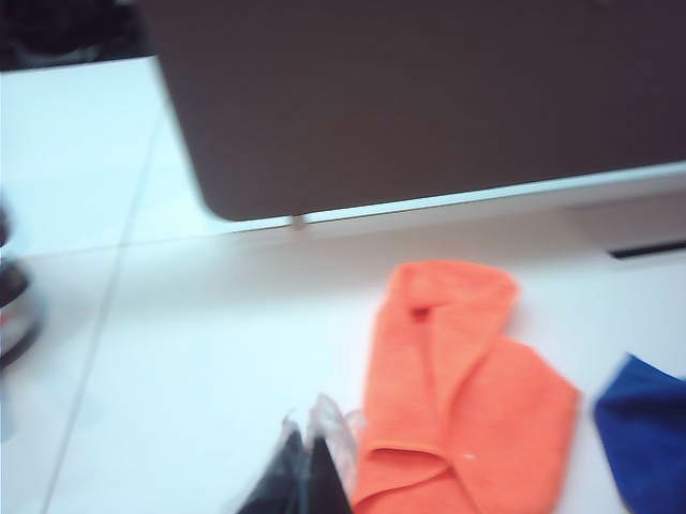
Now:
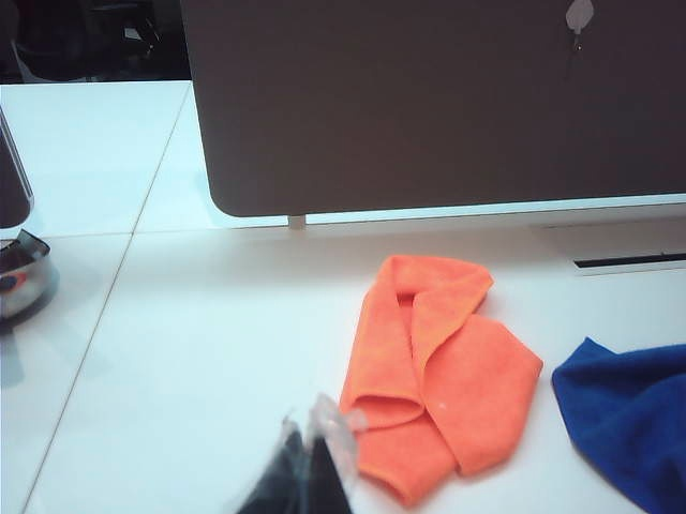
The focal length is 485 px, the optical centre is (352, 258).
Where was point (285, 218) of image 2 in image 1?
[284, 219]
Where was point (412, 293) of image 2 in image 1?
[427, 309]
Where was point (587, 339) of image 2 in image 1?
[632, 358]
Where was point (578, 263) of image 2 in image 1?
[612, 253]
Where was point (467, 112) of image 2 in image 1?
[484, 90]
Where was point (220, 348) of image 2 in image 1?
[219, 387]
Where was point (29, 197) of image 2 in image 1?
[5, 220]
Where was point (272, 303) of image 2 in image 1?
[275, 326]
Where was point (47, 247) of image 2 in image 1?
[26, 280]
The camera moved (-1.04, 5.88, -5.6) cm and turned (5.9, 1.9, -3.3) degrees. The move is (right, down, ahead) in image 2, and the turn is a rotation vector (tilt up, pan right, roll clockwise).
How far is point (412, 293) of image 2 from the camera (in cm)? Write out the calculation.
In image 1: (427, 309)
Lens distortion: small
Without the rotation = (427, 309) rotated by (-5.9, -1.9, 3.3) degrees = (407, 364)
Disparity in y = 364 - 293 = 71 px
Pixels from centre = 364 - 258 = 106 px
Depth = (focal length · move down - pixels from centre · move ahead) / disparity = (485 · 5.88 - 106 · (-5.6)) / 71 = (2851.8 - (-593.6)) / 71 = 3445.4 / 71 = 48.5 cm
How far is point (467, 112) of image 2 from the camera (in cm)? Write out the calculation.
In image 1: (484, 90)
Lens distortion: small
Without the rotation = (484, 90) rotated by (-5.9, -1.9, 3.3) degrees = (471, 152)
Disparity in y = 152 - 112 = 40 px
Pixels from centre = 152 - 258 = -106 px
Depth = (focal length · move down - pixels from centre · move ahead) / disparity = (485 · 5.88 - (-106) · (-5.6)) / 40 = (2851.8 - 593.6) / 40 = 2258.2 / 40 = 56.5 cm
